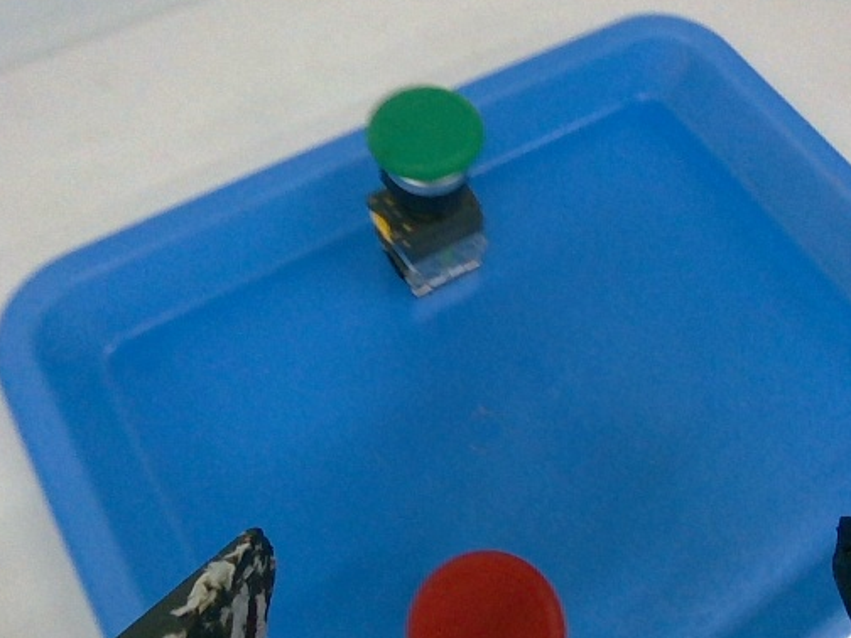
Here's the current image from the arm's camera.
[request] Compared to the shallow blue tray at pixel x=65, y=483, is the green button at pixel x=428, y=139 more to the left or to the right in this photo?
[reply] right
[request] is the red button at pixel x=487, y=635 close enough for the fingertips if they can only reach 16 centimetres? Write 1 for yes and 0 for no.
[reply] 1
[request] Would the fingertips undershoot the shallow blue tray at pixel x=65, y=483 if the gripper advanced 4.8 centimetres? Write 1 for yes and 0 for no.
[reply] 1
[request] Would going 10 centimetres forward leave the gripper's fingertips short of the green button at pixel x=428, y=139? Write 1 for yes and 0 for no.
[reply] 1
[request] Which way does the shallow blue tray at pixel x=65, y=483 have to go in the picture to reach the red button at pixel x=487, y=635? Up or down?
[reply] down
